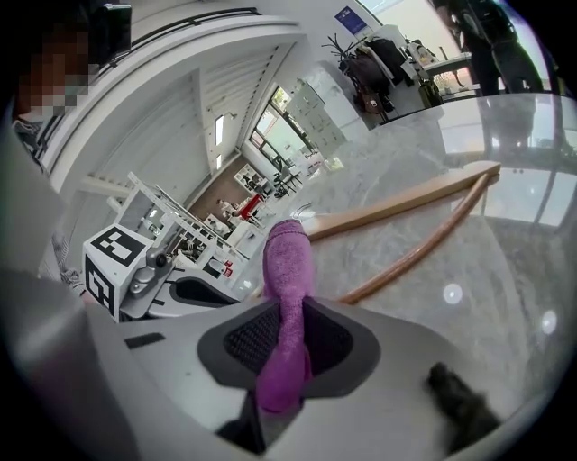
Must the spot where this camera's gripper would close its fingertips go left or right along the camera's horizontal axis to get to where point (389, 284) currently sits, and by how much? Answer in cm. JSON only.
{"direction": "right", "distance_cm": 8.7}

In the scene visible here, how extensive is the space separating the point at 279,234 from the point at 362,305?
0.308 ft

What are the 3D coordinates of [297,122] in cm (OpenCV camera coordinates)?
(14.1, -254.0, 270.2)

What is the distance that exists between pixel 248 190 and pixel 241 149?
1792 mm

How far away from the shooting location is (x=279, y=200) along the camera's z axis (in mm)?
4611

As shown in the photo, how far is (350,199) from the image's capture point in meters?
0.199

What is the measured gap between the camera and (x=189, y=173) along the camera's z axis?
3.647 meters

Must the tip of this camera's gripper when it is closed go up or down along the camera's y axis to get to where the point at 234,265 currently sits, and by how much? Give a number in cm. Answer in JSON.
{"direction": "down", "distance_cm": 30.4}

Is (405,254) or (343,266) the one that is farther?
(343,266)

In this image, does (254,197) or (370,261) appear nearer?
(370,261)

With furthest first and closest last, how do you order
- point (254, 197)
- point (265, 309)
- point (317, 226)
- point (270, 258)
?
point (254, 197) → point (317, 226) → point (270, 258) → point (265, 309)

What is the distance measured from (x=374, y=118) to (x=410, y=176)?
9.467 ft

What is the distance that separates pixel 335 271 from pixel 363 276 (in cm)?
3.2

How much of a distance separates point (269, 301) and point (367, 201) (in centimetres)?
16.9

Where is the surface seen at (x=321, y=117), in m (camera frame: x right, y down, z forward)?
(0.596, -2.298, 2.252)

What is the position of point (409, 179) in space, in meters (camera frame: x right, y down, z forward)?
(0.150, -0.065, 0.135)

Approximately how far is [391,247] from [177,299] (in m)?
0.235

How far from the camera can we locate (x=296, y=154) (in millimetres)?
3915

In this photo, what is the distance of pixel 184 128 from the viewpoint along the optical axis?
1.894 metres

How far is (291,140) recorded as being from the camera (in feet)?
13.455

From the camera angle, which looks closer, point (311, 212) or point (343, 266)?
point (343, 266)

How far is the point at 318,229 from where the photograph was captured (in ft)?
0.639

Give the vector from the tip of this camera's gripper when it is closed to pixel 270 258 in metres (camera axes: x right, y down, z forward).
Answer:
(-0.011, -0.030, 0.001)

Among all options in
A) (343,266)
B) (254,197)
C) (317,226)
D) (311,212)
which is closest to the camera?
(343,266)

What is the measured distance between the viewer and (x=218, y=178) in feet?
16.407

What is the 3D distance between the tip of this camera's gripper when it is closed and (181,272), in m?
0.156

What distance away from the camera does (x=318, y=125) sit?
246.7 centimetres
